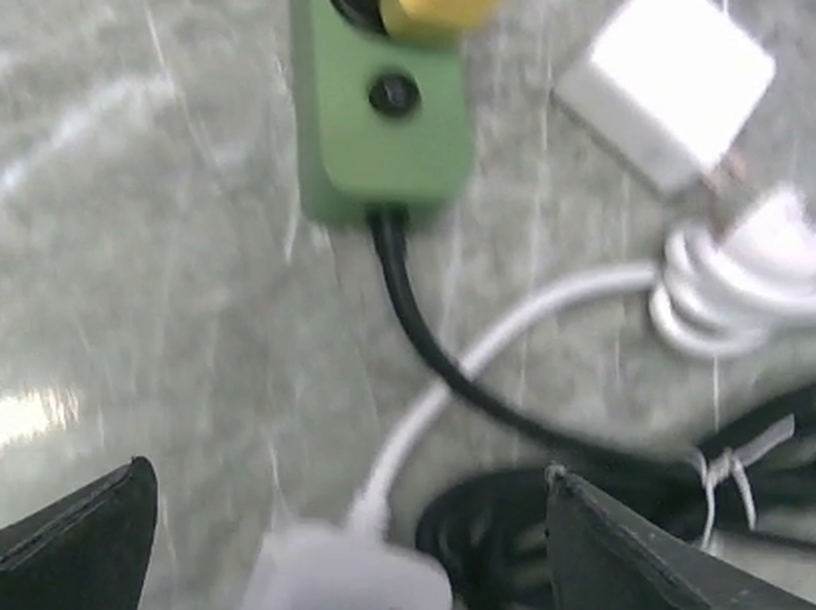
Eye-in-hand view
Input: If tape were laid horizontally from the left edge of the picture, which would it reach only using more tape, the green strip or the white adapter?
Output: the white adapter
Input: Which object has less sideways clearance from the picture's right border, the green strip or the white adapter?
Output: the white adapter
